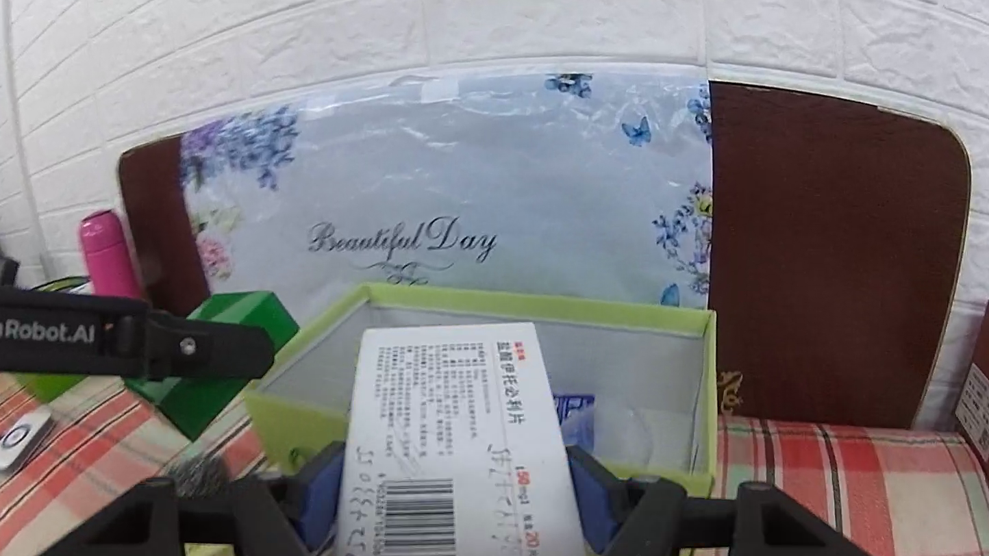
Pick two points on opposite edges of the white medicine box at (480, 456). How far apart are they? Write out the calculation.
Actual size ≈ 5.9 cm
Opposite edges: (345, 455), (567, 458)
Apparent size = √((567 - 345)² + (458 - 455)²) = 222 px
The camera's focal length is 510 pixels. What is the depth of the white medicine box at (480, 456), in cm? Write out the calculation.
Depth = focal length × actual size / apparent size = 510 × 5.9 / 222 = 13.6 cm
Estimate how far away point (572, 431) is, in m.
0.337
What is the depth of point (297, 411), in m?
0.281
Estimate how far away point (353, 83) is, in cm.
38.1
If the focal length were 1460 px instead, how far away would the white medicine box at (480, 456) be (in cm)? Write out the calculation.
Depth = focal length × actual size / apparent size = 1460 × 5.9 / 222 = 38.8 cm
